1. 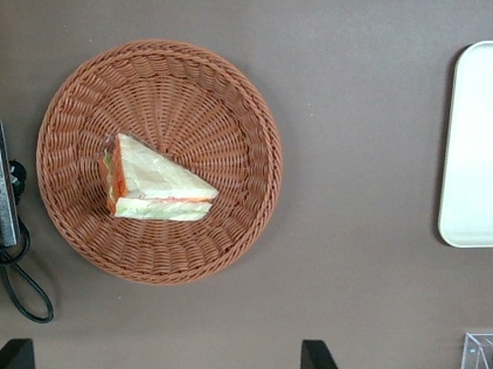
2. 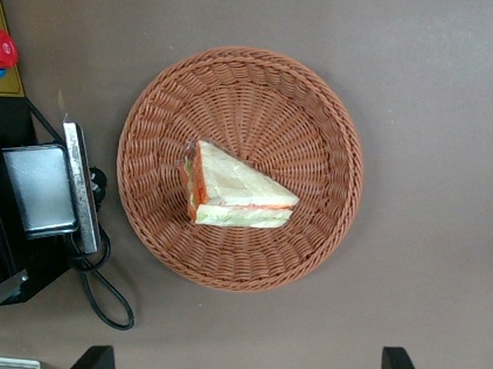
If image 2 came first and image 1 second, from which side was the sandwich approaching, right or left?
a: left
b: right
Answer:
b
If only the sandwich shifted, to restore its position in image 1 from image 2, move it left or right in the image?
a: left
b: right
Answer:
a
